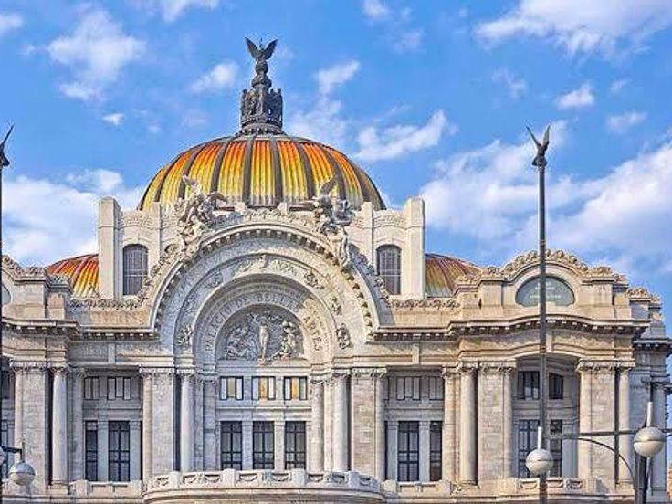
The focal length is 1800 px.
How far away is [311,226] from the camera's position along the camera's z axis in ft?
258

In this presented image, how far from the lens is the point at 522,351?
77.9m

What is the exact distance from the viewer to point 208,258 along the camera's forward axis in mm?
78958

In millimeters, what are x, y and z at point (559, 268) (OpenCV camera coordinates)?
(9635, 730, 78362)

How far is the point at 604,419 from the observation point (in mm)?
77880

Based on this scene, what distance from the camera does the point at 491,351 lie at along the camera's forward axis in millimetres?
77923

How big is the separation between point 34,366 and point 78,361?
2.30 m

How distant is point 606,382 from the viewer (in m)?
77.9

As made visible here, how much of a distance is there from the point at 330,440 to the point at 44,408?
1268 cm

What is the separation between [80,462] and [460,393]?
17.0m

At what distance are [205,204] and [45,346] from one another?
30.4ft

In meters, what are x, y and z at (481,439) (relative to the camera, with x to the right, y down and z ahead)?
(6.27, 8.08, 77.97)

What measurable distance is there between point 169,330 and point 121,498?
25.1 feet

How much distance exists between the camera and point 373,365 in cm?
7921

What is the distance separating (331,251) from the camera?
7844 cm

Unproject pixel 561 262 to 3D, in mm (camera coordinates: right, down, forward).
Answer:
(9754, 454, 78367)

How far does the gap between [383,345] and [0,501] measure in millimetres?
24342

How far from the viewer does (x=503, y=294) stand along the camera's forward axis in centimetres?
7845
